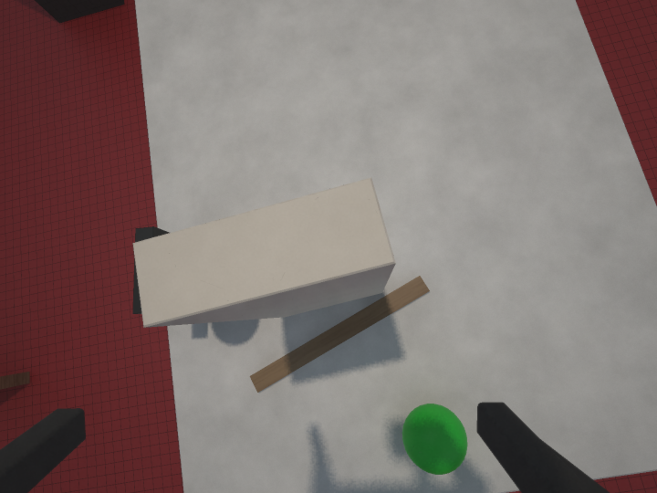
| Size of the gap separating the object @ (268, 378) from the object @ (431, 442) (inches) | 3.4 inches |
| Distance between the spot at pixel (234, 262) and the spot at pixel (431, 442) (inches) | 9.9 inches |
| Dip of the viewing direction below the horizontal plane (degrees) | 78° |
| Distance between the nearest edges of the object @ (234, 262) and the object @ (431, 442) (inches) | 4.3 inches |
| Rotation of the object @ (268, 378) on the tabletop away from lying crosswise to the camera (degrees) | 30° |
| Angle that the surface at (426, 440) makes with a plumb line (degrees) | 66° |
